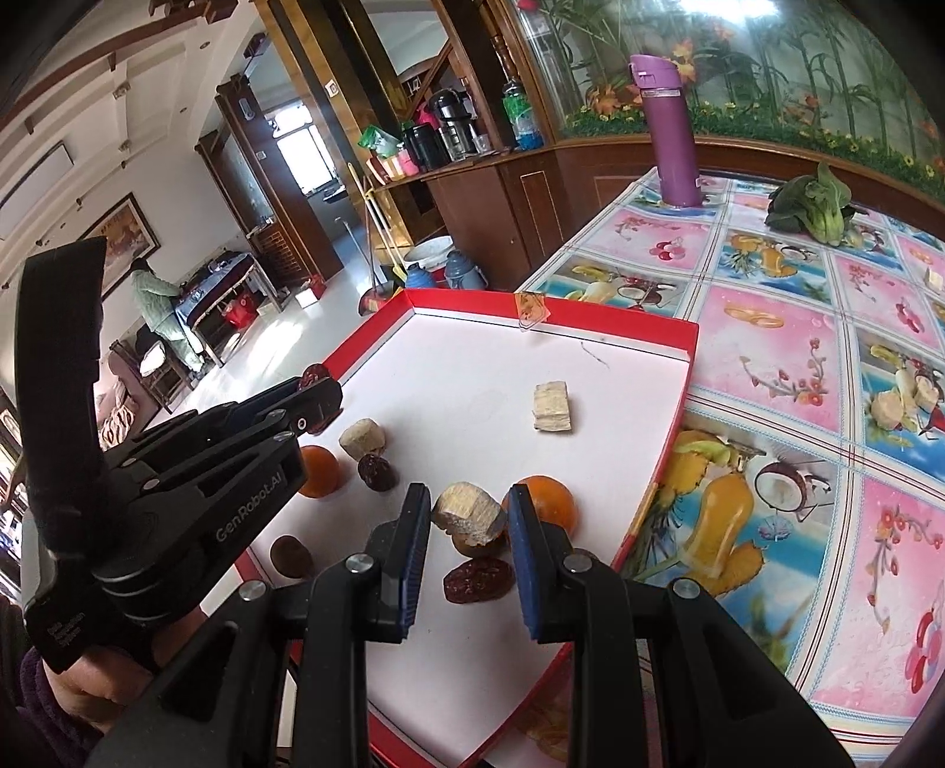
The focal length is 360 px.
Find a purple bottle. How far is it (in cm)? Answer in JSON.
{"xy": [680, 142], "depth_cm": 32.2}
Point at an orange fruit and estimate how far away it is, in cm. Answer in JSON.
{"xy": [323, 470], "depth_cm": 20.7}
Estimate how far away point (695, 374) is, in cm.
20.3
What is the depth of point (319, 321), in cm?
254.5
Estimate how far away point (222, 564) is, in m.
0.076
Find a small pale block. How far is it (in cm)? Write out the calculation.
Location: (553, 417)
Edge pixels: (548, 382), (553, 431)
Size in the image = sqrt((553 - 548)^2 + (431 - 382)^2) = 49 px
Real size ≈ 2.6 cm
Depth = focal length * real size / size in the image = 360 * 2.6 / 49 = 19.1 cm
